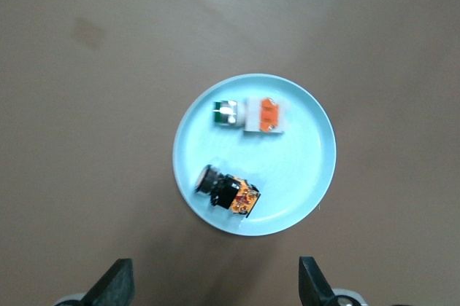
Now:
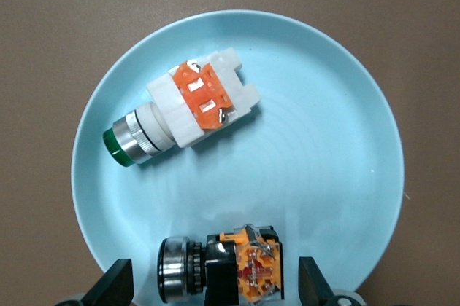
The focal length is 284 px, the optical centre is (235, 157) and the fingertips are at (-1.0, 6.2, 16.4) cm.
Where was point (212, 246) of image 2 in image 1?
[230, 179]
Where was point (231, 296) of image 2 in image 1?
[227, 204]
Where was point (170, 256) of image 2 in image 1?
[211, 173]
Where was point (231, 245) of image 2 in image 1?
[238, 183]
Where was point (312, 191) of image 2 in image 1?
[282, 181]
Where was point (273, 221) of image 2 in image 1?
[258, 184]
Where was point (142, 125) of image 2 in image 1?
[236, 111]
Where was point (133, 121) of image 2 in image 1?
[233, 106]
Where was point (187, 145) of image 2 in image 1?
[247, 130]
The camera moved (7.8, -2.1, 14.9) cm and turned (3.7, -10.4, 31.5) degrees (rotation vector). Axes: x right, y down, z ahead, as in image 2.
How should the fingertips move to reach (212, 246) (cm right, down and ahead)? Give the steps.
Same point in image 1: (230, 179)
Lens distortion: small
With the camera's turn undone = (230, 179) rotated by (-3.7, 10.4, -31.5) degrees = (297, 183)
Disparity in x = 297 − 212 = 85 px
Pixels from centre = 297 − 235 = 62 px
Depth = (focal length × move right − pixels from centre × move ahead) ÷ disparity = (284 × 7.8 − 62 × 14.9) ÷ 85 = (2215.2 − 923.8) ÷ 85 = 1291.4 ÷ 85 = 15.2 cm
Right of the camera = (x − centre x) × depth ÷ focal length = (212 − 235) × 15.2 ÷ 284 = -1.2 cm
Down from the camera = (y − centre y) × depth ÷ focal length = (246 − 157) × 15.2 ÷ 284 = 4.8 cm
Offset = (right, down, depth) − fingertips = (-1.2, 4.8, 15.2) − (-1.0, 6.2, 16.4) = (-0.2, -1.4, -1.2) cm
Between the fingers? maybe
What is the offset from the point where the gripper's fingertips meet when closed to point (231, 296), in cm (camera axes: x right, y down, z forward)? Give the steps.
Same point in image 1: (227, 204)
Lens distortion: small
With the camera's turn undone = (227, 204) rotated by (-3.7, 10.4, -31.5) degrees = (308, 206)
Disparity in y = 206 − 296 = -90 px
Pixels from centre = 206 − 157 = 49 px
Depth = (focal length × move down − pixels from centre × move ahead) ÷ disparity = (284 × (-2.1) − 49 × 14.9) ÷ (-90) = (-596.4 − 730.1) ÷ (-90) = -1326.5 ÷ (-90) = 14.7 cm
Right of the camera = (x − centre x) × depth ÷ focal length = (231 − 235) × 14.7 ÷ 284 = -0.2 cm
Down from the camera = (y − centre y) × depth ÷ focal length = (296 − 157) × 14.7 ÷ 284 = 7.2 cm
Offset = (right, down, depth) − fingertips = (-0.2, 7.2, 14.7) − (-1.0, 6.2, 16.4) = (0.8, 1.0, -1.7) cm
Between the fingers? yes
